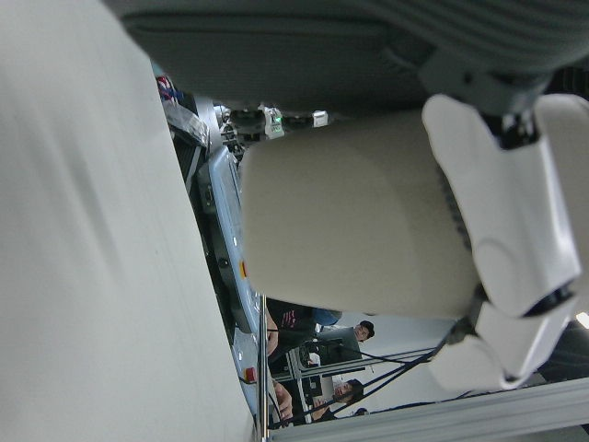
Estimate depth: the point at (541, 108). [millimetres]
It's about 102 millimetres away.
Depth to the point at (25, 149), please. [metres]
It's about 0.217 metres away.
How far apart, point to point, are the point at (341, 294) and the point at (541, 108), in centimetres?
That's roughly 6.7 centimetres.
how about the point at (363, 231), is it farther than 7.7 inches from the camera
no
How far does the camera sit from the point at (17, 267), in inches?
The point at (17, 267) sits about 7.7 inches away.
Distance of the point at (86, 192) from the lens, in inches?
Close to 10.7 inches.
